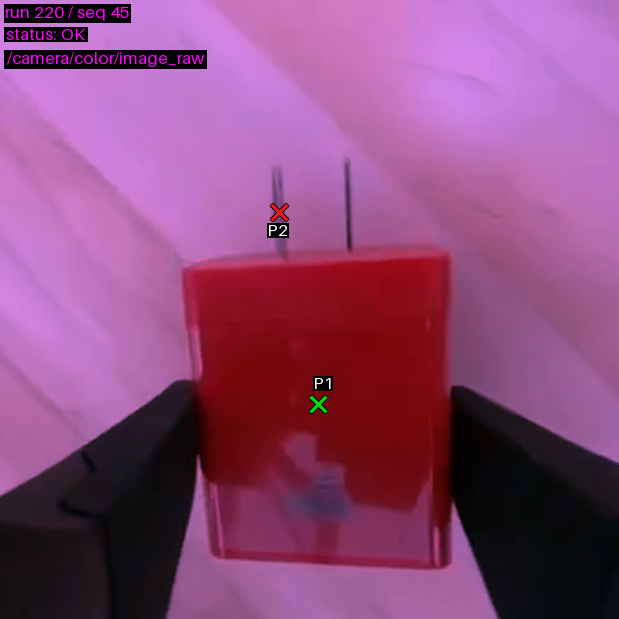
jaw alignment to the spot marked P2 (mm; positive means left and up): +8, +34
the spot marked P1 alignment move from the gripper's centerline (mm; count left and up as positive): +2, +8
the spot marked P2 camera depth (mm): 118
